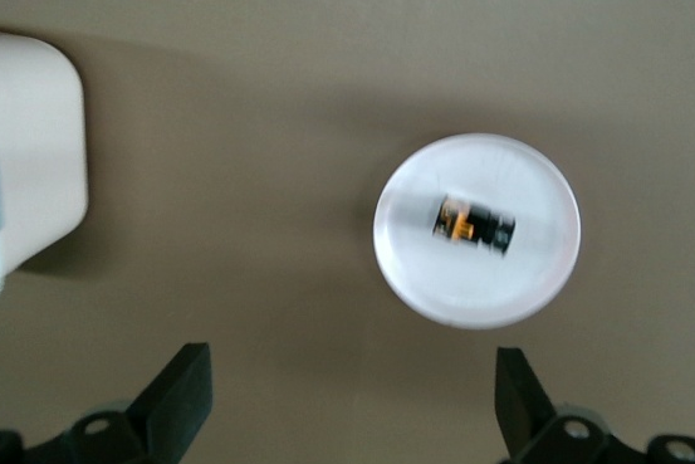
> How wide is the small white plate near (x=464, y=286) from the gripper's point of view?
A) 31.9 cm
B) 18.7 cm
B
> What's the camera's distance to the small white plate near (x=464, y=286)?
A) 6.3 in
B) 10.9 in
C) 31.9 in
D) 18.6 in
D
